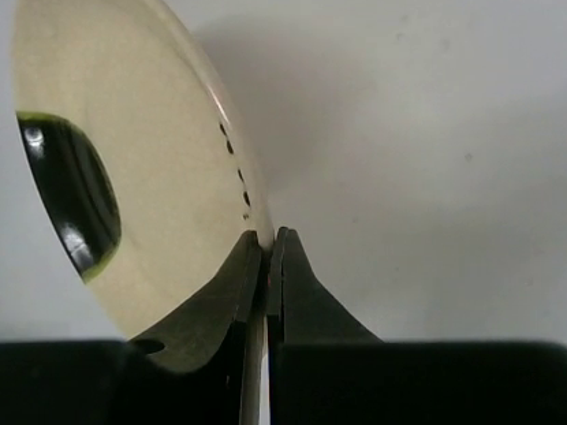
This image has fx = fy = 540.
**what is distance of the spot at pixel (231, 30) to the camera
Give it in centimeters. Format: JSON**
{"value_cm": 24.4}

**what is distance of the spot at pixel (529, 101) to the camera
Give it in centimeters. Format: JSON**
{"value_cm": 18.4}

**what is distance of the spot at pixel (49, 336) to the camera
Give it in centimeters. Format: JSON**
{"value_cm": 43.7}

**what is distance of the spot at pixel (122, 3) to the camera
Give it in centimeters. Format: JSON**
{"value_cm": 17.0}

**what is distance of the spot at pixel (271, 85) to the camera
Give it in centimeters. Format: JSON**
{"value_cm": 24.0}

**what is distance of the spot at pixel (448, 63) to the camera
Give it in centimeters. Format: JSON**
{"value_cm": 19.5}

